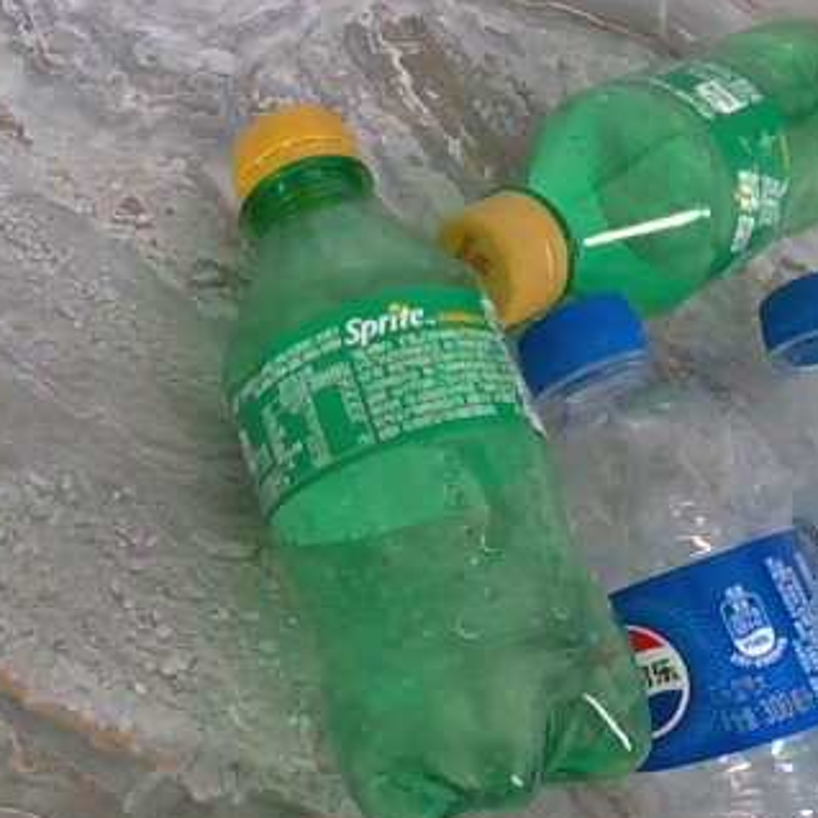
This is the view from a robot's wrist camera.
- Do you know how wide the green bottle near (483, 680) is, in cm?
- 5.6 centimetres
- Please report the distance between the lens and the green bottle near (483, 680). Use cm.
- 17.6 centimetres
